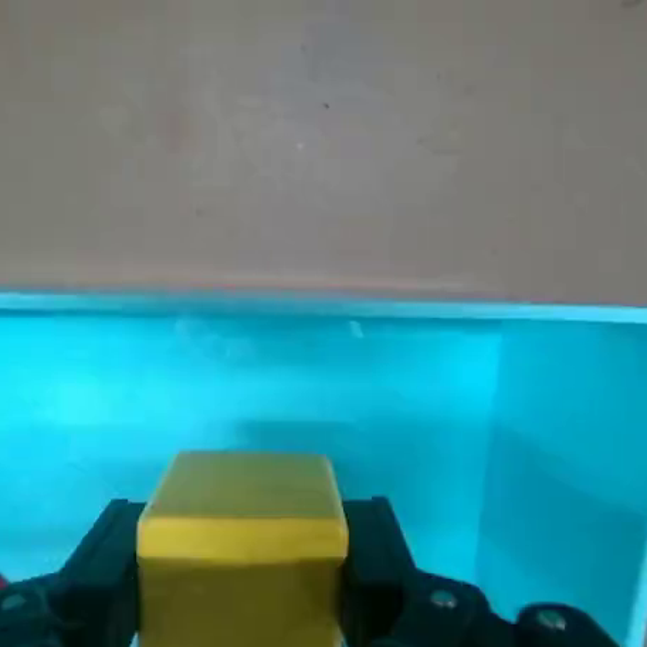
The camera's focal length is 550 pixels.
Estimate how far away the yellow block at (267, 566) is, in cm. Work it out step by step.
True span ≈ 4.2 cm
Opposite edges: (139, 566), (339, 566)
Apparent span = 339 - 139 = 200 px
Distance from the camera = focal length * true span / apparent span = 550 * 4.2 / 200 = 11.6 cm
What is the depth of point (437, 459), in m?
0.248
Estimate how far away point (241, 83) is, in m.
0.217
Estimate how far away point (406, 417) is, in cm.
24.4
